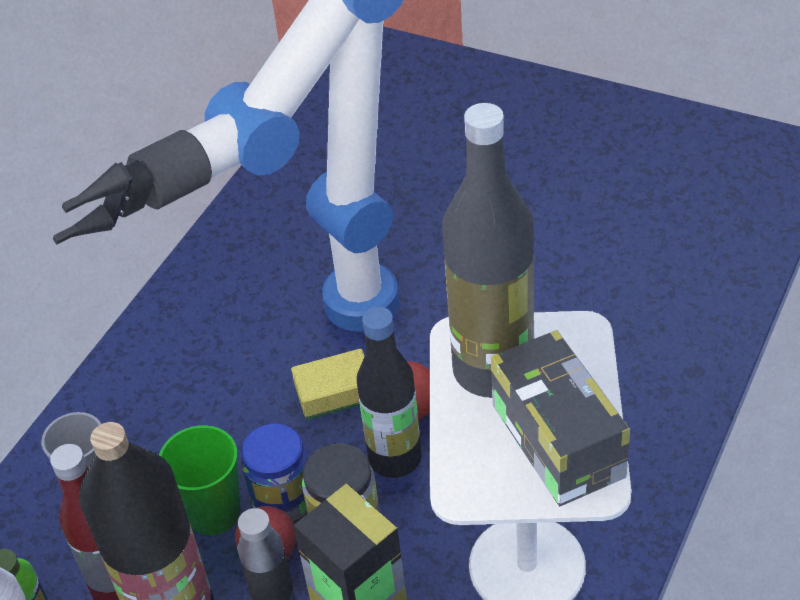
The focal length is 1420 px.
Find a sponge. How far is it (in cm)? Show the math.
Position in the image: (328, 384)
Edge pixels: (326, 358), (340, 410)
Span in pixels = sqrt((340 - 326)**2 + (410 - 358)**2) = 54 px
Physical span ~ 6.2 cm
Distance = focal length * physical span / span in pixels = 1420 * 6.2 / 54 = 163.0 cm
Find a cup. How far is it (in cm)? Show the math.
Position in the image: (204, 466)
Edge pixels: (188, 428), (231, 526)
Span in pixels = sqrt((231 - 188)**2 + (526 - 428)**2) = 107 px
Physical span ~ 11.7 cm
Distance = focal length * physical span / span in pixels = 1420 * 11.7 / 107 = 155.3 cm
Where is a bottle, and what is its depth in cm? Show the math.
Position in the image: (263, 558)
Edge pixels: (241, 561), (284, 551)
Span in pixels = sqrt((284 - 241)**2 + (561 - 551)**2) = 44 px
Physical span ~ 4.3 cm
Distance = focal length * physical span / span in pixels = 1420 * 4.3 / 44 = 138.8 cm
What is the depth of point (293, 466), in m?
1.47
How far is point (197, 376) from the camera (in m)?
1.68
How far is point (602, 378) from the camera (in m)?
1.30
